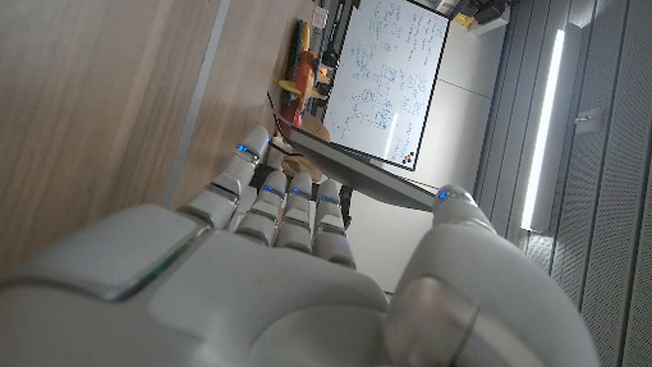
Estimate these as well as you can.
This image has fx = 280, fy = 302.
**Question:** So is pixel (341, 30) further from the camera than 9 feet, would you say?
**Answer:** no

**Question:** In three-dimensional space, how far apart are pixel (643, 324) and pixel (545, 166)? Round it.
**Answer:** about 3 feet

**Question:** I want to know how far pixel (545, 166) is from the camera. Round it.
**Answer:** about 5 feet

**Question:** How much is the distance from pixel (371, 138) to pixel (111, 0)? Round it.
**Answer:** about 6 feet

**Question:** Is it the case that pixel (371, 138) is closer to the camera than pixel (111, 0)?
**Answer:** no

**Question:** Which object has the greater depth, pixel (551, 214) or pixel (643, 324)?
**Answer:** pixel (551, 214)

